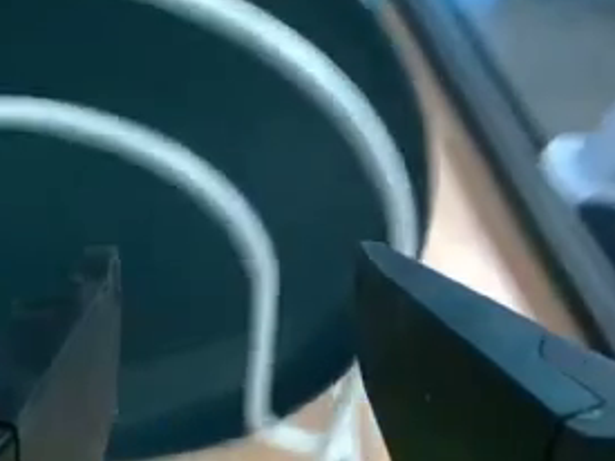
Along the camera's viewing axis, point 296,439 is 29 cm out.
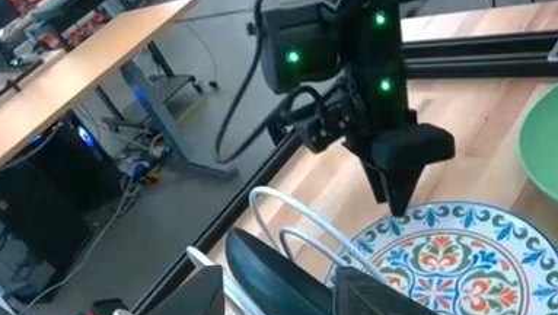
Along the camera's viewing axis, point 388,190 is 47 cm out.
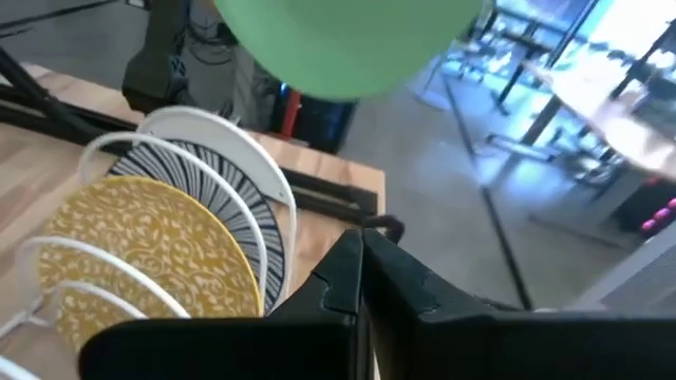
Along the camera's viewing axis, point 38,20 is 243 cm out.
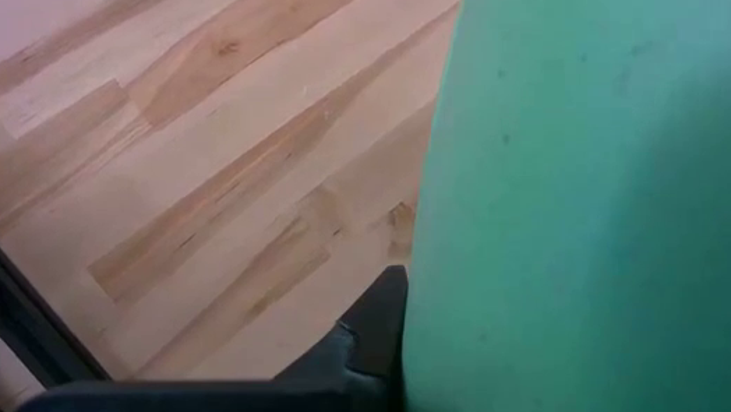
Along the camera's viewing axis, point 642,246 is 5 cm out.
